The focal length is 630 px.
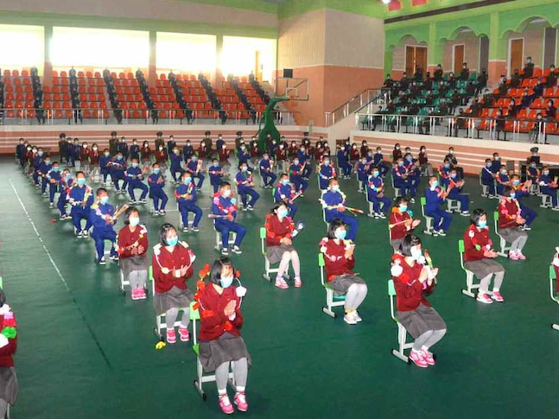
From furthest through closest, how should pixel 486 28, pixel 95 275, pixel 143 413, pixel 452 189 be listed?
1. pixel 486 28
2. pixel 452 189
3. pixel 95 275
4. pixel 143 413

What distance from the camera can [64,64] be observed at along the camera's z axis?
38415mm

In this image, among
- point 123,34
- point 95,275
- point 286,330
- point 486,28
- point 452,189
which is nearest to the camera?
point 286,330

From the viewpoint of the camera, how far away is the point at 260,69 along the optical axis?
43.6 metres

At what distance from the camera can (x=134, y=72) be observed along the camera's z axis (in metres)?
40.2

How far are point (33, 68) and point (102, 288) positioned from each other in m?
29.2

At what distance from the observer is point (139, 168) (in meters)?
19.0

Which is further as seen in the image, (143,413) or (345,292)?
(345,292)

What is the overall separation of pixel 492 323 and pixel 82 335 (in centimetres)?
577

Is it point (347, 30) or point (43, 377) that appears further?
point (347, 30)

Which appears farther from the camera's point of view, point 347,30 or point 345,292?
point 347,30

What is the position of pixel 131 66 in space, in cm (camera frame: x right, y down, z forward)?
(-952, -924, 4017)

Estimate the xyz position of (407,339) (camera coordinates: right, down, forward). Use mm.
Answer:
(1706, 1732, 8453)

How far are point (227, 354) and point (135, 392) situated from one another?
46.1 inches

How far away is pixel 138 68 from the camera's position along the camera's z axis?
39936 millimetres

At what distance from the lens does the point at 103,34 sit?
1520 inches

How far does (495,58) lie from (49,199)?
23313 mm

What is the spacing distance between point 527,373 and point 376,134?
25.6 m

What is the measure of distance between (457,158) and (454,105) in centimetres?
445

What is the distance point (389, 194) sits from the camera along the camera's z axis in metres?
21.5

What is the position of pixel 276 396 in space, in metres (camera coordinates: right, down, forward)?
(-0.04, 2.00, 6.74)

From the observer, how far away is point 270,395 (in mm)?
6770

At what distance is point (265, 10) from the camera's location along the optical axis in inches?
1599
